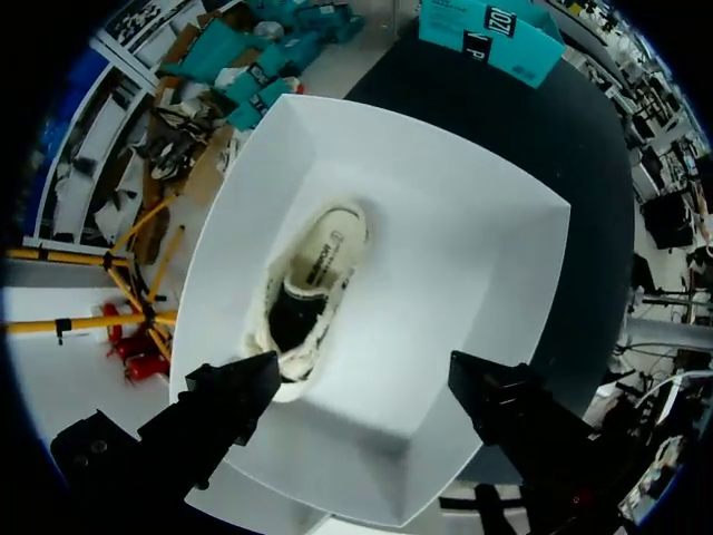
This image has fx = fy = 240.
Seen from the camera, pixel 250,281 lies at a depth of 28.0 centimetres.
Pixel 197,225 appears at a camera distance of 116.2 centimetres.
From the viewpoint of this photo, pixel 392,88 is 31.0 centimetres away.
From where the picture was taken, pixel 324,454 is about 23.6 centimetres away.
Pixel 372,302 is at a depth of 29.3 centimetres.
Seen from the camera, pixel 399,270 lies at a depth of 29.3 centimetres.
